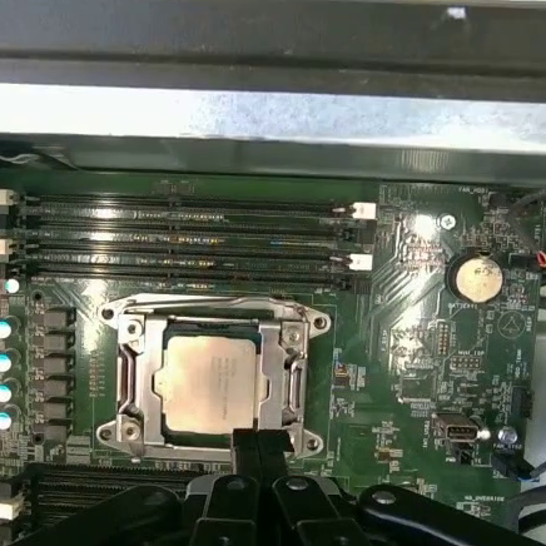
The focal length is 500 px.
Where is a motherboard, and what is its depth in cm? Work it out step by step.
Position in the image: (88, 323)
Edges: (181, 490), (185, 176)
Size in the image = √((185 - 181)² + (490 - 176)²) = 314 px
Physical size ≈ 14.2 cm
Distance = focal length × physical size / size in the image = 500 × 14.2 / 314 = 22.6 cm
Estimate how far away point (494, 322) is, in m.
0.220
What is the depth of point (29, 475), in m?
0.224
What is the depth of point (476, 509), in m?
0.228
